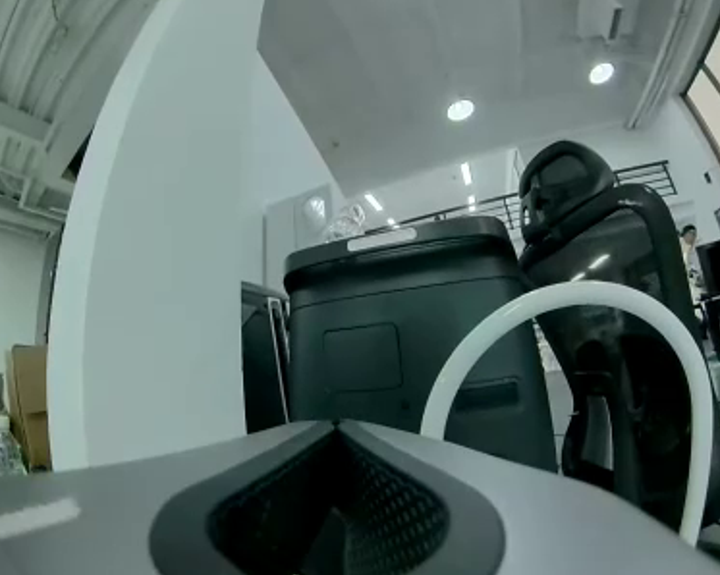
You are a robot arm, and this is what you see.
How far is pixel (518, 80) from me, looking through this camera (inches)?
173.0 inches
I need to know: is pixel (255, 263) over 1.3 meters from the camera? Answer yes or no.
yes
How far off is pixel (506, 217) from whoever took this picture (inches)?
212.7 inches
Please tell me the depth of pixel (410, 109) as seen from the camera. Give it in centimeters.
502.3 centimeters
